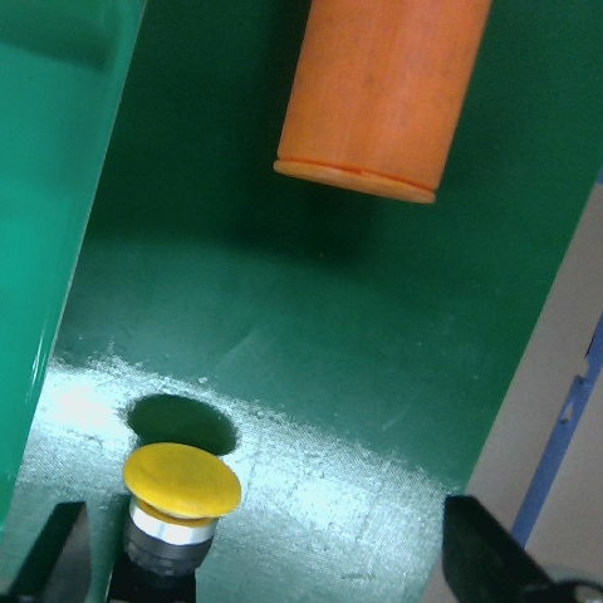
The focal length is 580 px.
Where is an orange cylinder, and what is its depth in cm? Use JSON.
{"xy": [385, 68], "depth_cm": 13.6}
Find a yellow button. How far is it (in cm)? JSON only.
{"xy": [186, 483], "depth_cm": 18.2}
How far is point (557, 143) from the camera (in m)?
0.18
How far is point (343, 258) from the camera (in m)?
0.19
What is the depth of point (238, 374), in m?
0.19
